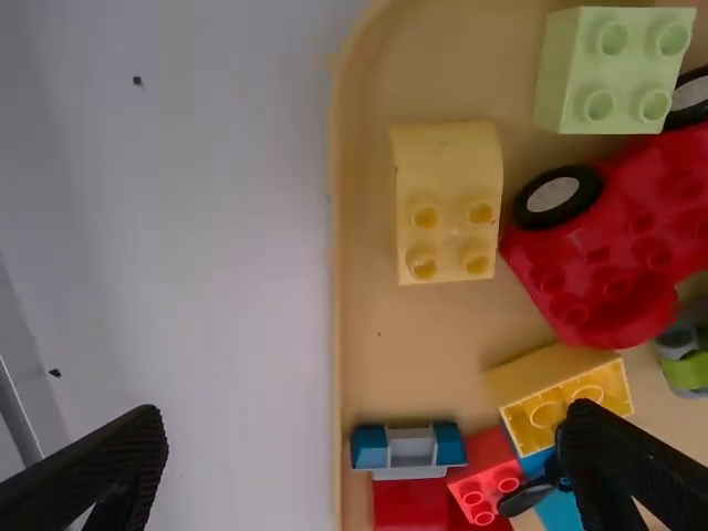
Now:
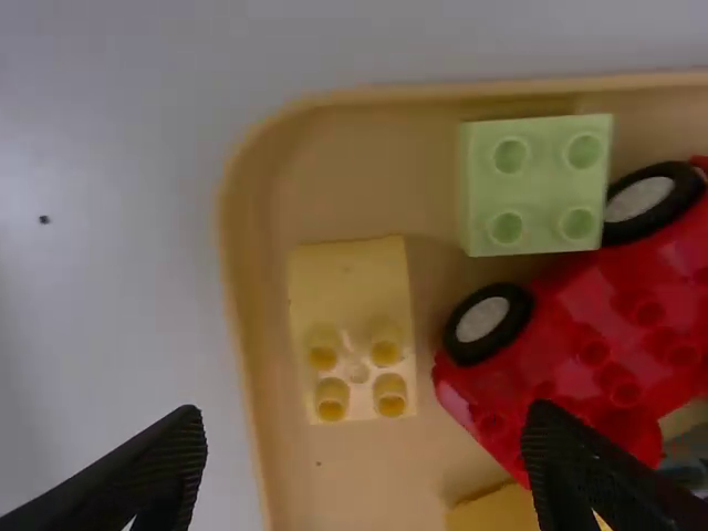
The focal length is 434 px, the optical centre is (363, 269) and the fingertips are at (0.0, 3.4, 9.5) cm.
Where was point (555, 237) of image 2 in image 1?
[635, 118]
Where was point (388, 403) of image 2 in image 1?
[475, 262]
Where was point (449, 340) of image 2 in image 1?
[519, 212]
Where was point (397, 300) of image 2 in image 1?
[490, 170]
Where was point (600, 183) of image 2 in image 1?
[676, 71]
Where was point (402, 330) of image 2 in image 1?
[492, 197]
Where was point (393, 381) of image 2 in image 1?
[482, 242]
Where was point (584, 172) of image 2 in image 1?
[668, 59]
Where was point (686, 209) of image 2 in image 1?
out of view
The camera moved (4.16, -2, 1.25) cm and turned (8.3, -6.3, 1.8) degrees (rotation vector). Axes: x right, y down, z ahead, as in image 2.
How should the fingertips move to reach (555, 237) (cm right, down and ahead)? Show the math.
Same point in image 1: (635, 118)
Lens distortion: small
Corrected for the turn = (635, 118) rotated by (-8.3, 6.3, -1.8) degrees = (689, 167)
Shift in x = 689 - 555 = 134 px
Pixels from centre = 689 - 363 = 326 px
Depth = (focal length * move right - pixels from centre * move ahead) / shift = (434 * 4.16 - 326 * 1.25) / 134 = (1805.44 - 407.5) / 134 = 1397.94 / 134 = 10.4 cm
Right of the camera = (x - centre x) * depth / focal length = (555 - 363) * 10.4 / 434 = 4.6 cm
Down from the camera = (y - centre y) * depth / focal length = (237 - 269) * 10.4 / 434 = -0.8 cm
From the fingertips = (right, down, depth) - fingertips = (4.6, -0.8, 10.4) - (0.0, 3.4, 9.5) = (4.6, -4.2, 0.9) cm
Between the fingers? no
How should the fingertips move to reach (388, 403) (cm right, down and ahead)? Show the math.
Same point in image 1: (475, 262)
Lens distortion: small
Corrected for the turn = (475, 262) rotated by (-8.3, 6.3, -1.8) degrees = (529, 322)
Shift in x = 529 - 388 = 141 px
Pixels from centre = 529 - 363 = 166 px
Depth = (focal length * move right - pixels from centre * move ahead) / shift = (434 * 4.16 - 166 * 1.25) / 141 = (1805.44 - 207.5) / 141 = 1597.94 / 141 = 11.3 cm
Right of the camera = (x - centre x) * depth / focal length = (388 - 363) * 11.3 / 434 = 0.7 cm
Down from the camera = (y - centre y) * depth / focal length = (403 - 269) * 11.3 / 434 = 3.5 cm
From the fingertips = (right, down, depth) - fingertips = (0.7, 3.5, 11.3) - (0.0, 3.4, 9.5) = (0.7, 0.1, 1.8) cm
Between the fingers? no
